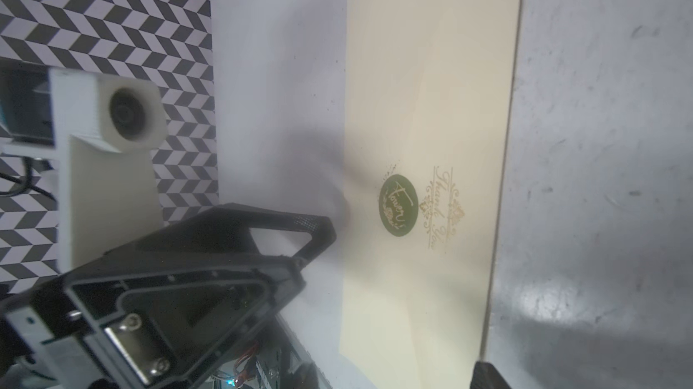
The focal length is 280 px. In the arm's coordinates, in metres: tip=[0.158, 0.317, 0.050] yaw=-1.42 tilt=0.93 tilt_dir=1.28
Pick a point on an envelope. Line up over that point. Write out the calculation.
Envelope: pixel (433, 13)
Spot straight below the gripper: (458, 331)
Error right in the picture ≈ -0.016 m
Error up in the picture ≈ 0.128 m
Picture right, in the arm's axes = (cos(yaw), sin(yaw)) = (cos(-1.42), sin(-1.42)) = (0.150, -0.989)
Picture up, in the arm's axes = (-sin(yaw), cos(yaw)) = (0.989, 0.150)
Move = error right * picture right + error up * picture up = -0.016 * (0.150, -0.989) + 0.128 * (0.989, 0.150) = (0.124, 0.035) m
Target = tip + move = (0.158, 0.317) + (0.124, 0.035) = (0.282, 0.352) m
Distance to move = sqrt(0.124^2 + 0.035^2) = 0.129 m
Lined up to begin with (within 0.02 m)? 0.129 >= 0.02, so no
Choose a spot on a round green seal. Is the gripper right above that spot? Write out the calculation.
Round green seal: pixel (397, 195)
Spot straight below the gripper: (458, 331)
Error right in the picture ≈ -0.038 m
Error up in the picture ≈ 0.054 m
Picture right, in the arm's axes = (cos(yaw), sin(yaw)) = (cos(-1.42), sin(-1.42)) = (0.150, -0.989)
Picture up, in the arm's axes = (-sin(yaw), cos(yaw)) = (0.989, 0.150)
Move = error right * picture right + error up * picture up = -0.038 * (0.150, -0.989) + 0.054 * (0.989, 0.150) = (0.048, 0.046) m
Target = tip + move = (0.158, 0.317) + (0.048, 0.046) = (0.206, 0.363) m
Distance to move = sqrt(0.048^2 + 0.046^2) = 0.066 m
Lined up (within 0.02 m)? 0.066 >= 0.02, so no
